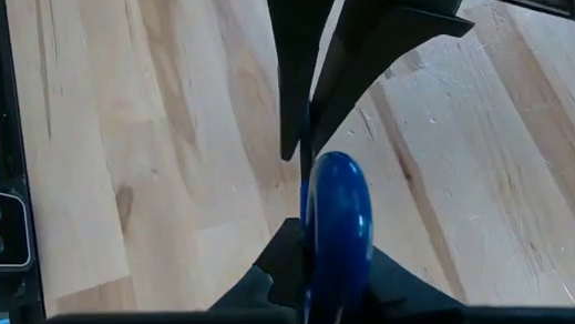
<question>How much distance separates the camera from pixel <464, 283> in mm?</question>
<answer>206</answer>
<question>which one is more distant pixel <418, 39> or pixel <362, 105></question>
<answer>pixel <362, 105></answer>
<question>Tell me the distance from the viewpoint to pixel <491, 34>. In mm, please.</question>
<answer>254</answer>
